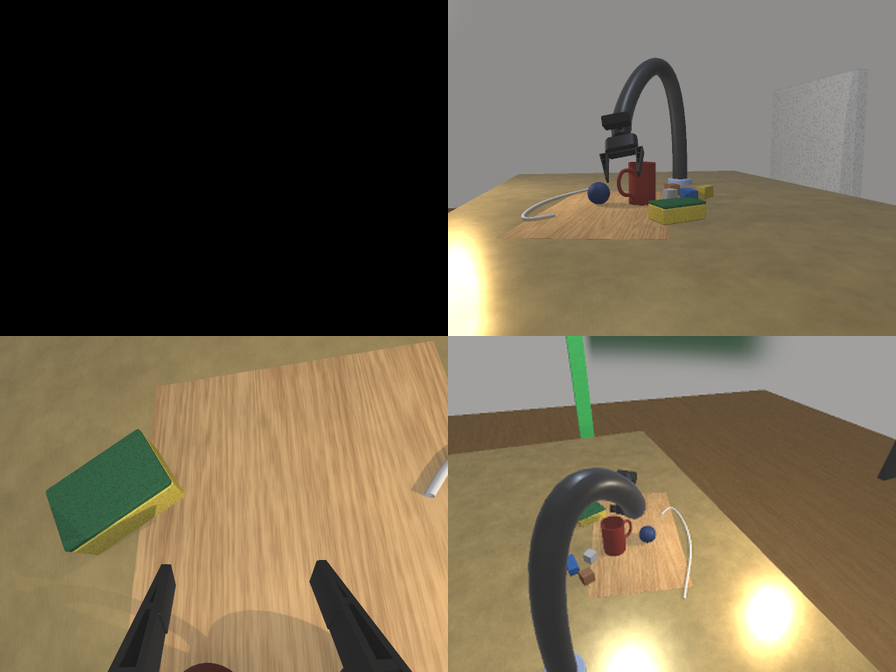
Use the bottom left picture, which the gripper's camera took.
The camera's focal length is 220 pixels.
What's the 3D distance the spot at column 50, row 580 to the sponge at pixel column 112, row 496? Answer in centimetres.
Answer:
About 11.6 cm
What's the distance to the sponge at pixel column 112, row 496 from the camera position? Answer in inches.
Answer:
About 7.4 in
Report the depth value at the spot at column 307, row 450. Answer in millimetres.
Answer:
About 206 mm
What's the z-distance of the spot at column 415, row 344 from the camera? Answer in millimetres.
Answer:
About 217 mm
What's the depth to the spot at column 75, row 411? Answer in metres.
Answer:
About 0.283 m
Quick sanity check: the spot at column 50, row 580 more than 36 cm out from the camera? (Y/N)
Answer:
N
